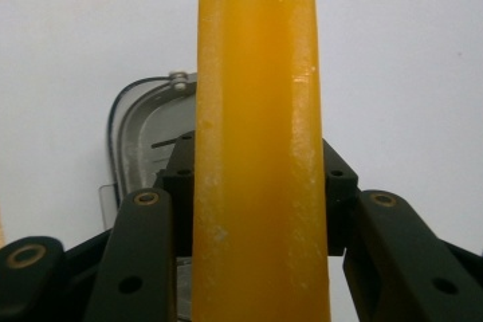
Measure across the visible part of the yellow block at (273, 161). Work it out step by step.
Physical size ≈ 3.3 cm
Endpoints: (196, 161), (322, 161)
Size in the image = 322 - 196 = 126 px
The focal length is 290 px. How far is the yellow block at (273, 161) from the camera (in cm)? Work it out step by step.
Depth = focal length * physical size / size in the image = 290 * 3.3 / 126 = 7.6 cm
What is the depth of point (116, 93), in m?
0.19
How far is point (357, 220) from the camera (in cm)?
7.6
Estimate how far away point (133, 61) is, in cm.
19.7
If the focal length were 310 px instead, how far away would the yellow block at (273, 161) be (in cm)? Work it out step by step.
Depth = focal length * physical size / size in the image = 310 * 3.3 / 126 = 8.1 cm
